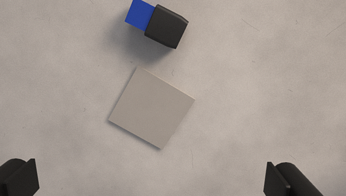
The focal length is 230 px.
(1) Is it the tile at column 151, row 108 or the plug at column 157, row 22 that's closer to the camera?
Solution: The plug is the nearer one.
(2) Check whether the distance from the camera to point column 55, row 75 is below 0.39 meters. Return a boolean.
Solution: true
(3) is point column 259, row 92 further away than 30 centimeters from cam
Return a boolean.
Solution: false
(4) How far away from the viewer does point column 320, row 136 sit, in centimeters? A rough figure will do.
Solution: Roughly 19 centimeters.
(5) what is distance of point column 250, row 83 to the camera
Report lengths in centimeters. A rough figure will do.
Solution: 18 centimeters or so.
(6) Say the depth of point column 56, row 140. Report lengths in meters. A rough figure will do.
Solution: Estimated at 0.20 meters.
